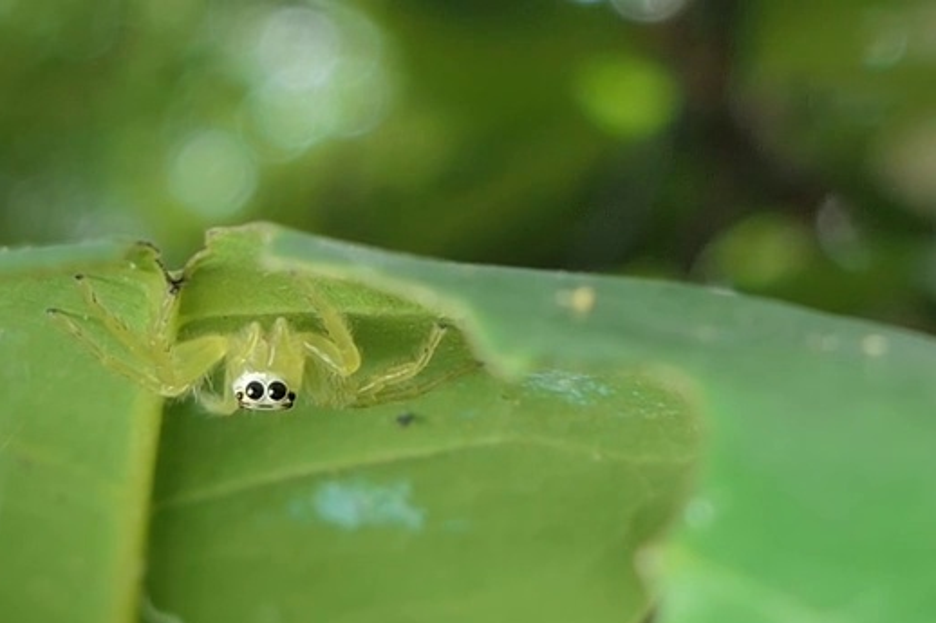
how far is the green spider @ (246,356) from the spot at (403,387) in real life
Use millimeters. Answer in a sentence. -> Taking depth into account, the spot at (403,387) and the green spider @ (246,356) are 6 millimeters apart.
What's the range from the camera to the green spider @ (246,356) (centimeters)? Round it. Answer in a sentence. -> The camera is separated from the green spider @ (246,356) by 8 centimeters.
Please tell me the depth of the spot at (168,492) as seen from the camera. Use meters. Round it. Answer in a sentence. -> The depth of the spot at (168,492) is 0.08 meters.
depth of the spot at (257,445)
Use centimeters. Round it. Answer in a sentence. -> Relative to the camera, the spot at (257,445) sits at a depth of 8 centimeters.
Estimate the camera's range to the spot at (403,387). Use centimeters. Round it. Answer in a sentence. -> The camera sees the spot at (403,387) at a depth of 8 centimeters.
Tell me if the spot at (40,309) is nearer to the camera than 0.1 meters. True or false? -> True.
